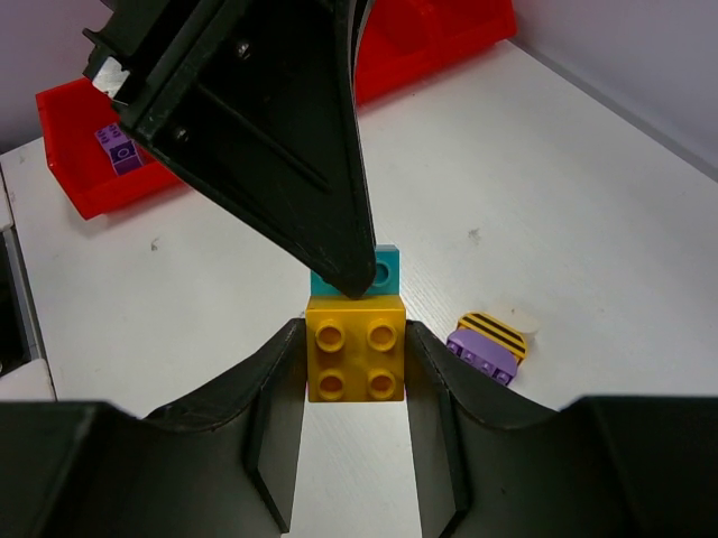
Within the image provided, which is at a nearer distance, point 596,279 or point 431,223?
point 596,279

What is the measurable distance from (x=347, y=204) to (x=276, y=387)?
0.209 feet

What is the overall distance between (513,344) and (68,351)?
427 mm

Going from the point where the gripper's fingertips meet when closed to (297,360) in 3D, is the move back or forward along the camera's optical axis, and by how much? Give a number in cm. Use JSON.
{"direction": "back", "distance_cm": 2.4}

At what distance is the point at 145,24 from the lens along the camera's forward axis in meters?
0.114

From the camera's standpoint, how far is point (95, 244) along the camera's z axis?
0.508 metres

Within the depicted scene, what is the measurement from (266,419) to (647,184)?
0.532 metres

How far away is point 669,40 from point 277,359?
583 millimetres

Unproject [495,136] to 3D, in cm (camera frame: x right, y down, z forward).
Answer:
(17.1, -16.0, 53.6)

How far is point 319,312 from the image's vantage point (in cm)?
13.7

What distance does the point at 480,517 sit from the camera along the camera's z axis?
6.0 centimetres

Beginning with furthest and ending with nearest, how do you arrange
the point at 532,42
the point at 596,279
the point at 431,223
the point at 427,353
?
the point at 532,42 → the point at 431,223 → the point at 596,279 → the point at 427,353

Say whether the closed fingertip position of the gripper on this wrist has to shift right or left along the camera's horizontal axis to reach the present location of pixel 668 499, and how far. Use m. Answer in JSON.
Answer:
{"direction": "right", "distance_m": 0.021}

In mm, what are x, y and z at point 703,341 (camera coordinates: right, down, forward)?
(309, 66, 387)

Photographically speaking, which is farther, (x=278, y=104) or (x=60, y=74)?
(x=60, y=74)

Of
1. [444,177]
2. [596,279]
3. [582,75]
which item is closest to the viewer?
[596,279]

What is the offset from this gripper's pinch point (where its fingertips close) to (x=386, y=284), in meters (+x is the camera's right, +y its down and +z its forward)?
(0.011, -0.015, 0.001)

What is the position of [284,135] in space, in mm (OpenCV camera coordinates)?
(-21, -39, 130)

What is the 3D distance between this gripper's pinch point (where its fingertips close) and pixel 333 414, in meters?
0.260

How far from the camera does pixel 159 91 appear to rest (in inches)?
4.56

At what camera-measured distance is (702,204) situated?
45.9 cm

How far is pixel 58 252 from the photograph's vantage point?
1.665ft

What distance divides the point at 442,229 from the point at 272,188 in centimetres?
36.0

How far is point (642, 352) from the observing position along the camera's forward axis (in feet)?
1.271

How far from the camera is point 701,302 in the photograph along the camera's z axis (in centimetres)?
40.6

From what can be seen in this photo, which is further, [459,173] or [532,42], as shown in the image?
[532,42]

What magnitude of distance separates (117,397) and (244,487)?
405 mm
